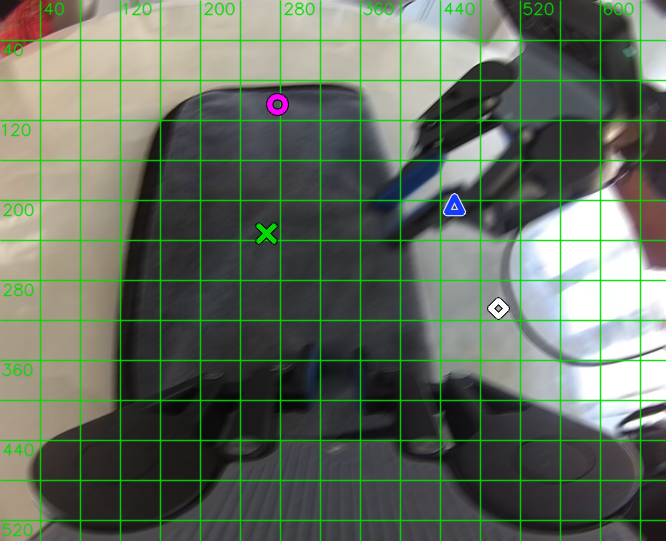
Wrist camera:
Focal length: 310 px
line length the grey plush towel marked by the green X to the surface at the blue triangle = 12.8 cm.
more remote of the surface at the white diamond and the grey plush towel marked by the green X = The surface at the white diamond.
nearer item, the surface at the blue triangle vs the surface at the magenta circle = The surface at the blue triangle.
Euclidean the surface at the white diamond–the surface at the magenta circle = 27.5 cm.
